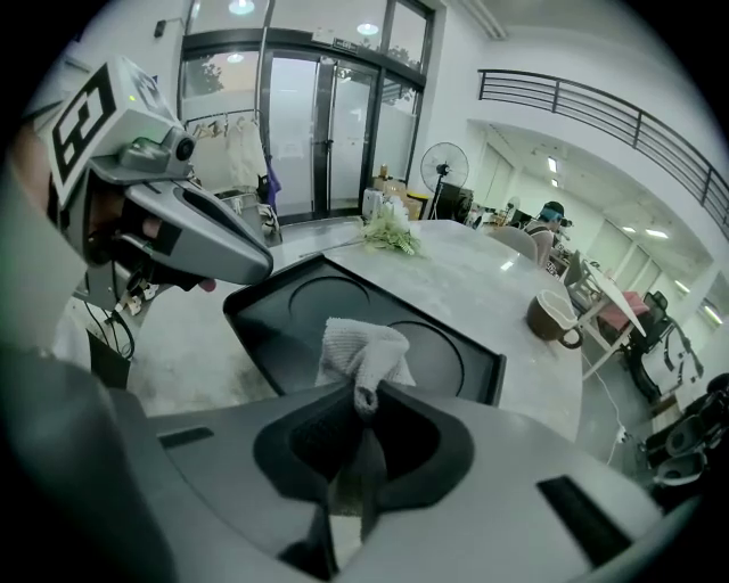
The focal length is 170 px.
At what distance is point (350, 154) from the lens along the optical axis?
2.208 m

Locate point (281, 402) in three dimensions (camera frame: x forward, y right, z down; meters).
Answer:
(0.066, -0.038, 0.048)

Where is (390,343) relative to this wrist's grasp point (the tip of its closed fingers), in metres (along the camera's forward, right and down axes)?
(0.000, 0.022, -0.023)

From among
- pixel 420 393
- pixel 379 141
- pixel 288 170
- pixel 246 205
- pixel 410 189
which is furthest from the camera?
pixel 410 189

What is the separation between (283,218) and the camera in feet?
7.532

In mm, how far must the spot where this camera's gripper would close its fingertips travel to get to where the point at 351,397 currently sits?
18

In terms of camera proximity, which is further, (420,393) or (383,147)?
(383,147)

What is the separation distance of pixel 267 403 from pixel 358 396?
49mm

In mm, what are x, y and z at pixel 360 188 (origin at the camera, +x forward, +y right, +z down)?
(2701, -112, -1868)

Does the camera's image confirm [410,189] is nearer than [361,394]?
No

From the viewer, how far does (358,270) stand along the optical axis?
34.8 cm

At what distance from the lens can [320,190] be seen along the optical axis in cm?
238.1

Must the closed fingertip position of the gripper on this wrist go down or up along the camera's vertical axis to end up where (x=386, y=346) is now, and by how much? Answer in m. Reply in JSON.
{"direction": "up", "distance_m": 0.021}

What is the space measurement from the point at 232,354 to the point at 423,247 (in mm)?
435

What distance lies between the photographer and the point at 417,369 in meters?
0.131

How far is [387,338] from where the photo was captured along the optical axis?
0.113 m

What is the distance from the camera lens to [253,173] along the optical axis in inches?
55.30

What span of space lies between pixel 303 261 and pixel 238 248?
0.117 metres

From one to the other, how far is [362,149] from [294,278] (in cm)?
309.0

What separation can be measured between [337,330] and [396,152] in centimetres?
359.5

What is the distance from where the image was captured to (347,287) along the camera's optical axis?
0.197 metres

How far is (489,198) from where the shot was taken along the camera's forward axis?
396.9 cm

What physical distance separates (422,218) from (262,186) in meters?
2.599

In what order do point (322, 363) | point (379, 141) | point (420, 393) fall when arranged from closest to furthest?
point (420, 393), point (322, 363), point (379, 141)

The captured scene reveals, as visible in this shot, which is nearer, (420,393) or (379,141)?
(420,393)

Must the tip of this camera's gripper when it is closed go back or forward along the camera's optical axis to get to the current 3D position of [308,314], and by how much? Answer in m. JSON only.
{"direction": "forward", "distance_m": 0.054}

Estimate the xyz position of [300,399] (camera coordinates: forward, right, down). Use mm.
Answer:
(71, -32, 49)
